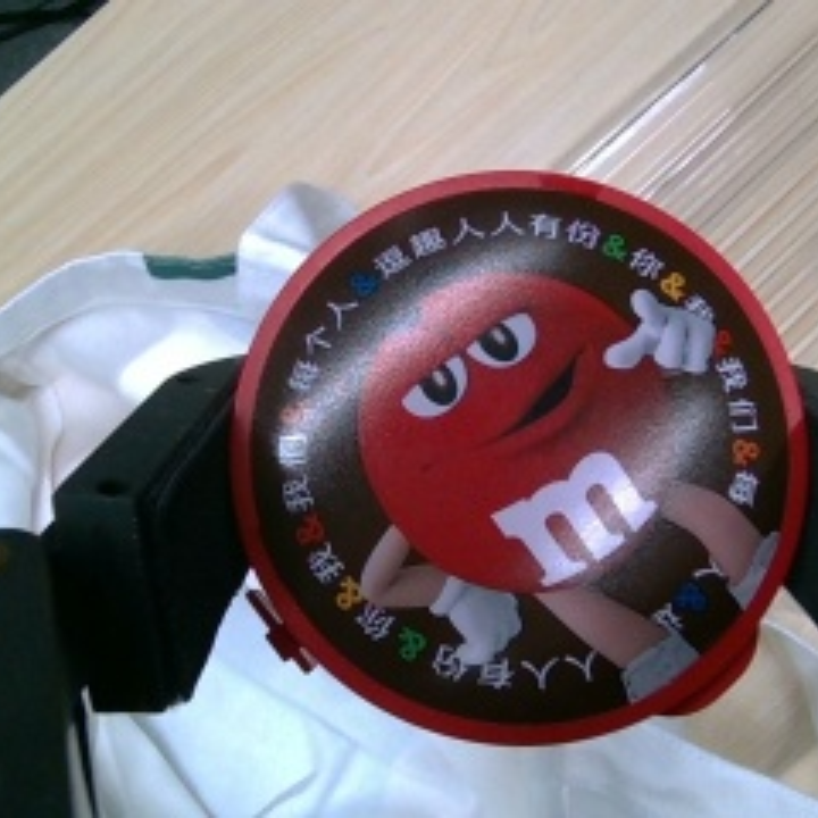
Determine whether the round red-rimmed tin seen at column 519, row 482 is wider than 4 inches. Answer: no
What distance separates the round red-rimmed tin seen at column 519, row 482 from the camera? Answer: It's about 86 millimeters away.
